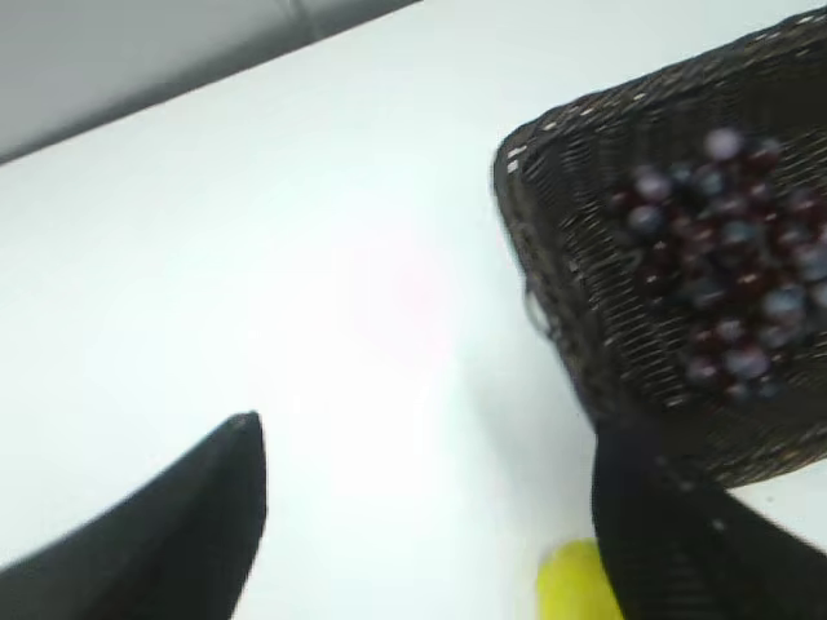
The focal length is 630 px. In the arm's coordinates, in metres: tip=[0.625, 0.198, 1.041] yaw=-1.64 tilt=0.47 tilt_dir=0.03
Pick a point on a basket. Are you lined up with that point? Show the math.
Basket: pixel (759, 84)
Going straight down, the gripper lands at: (443, 395)
Offset right in the image ≈ 0.183 m
Offset up in the image ≈ 0.183 m
Image right, in the arm's axes = (cos(yaw), sin(yaw)) = (cos(-1.64), sin(-1.64)) = (-0.069, -0.998)
Image up, in the arm's axes = (-sin(yaw), cos(yaw)) = (0.998, -0.069)
Move = offset right × image right + offset up × image up = 0.183 × (-0.069, -0.998) + 0.183 × (0.998, -0.069) = (0.170, -0.195) m
Target = tip + move = (0.625, 0.198) + (0.170, -0.195) = (0.795, 0.003) m
Distance to move = √(0.170² + (-0.195)²) = 0.259 m
Lined up (within 0.02 m)? 0.259 ≥ 0.02, so no
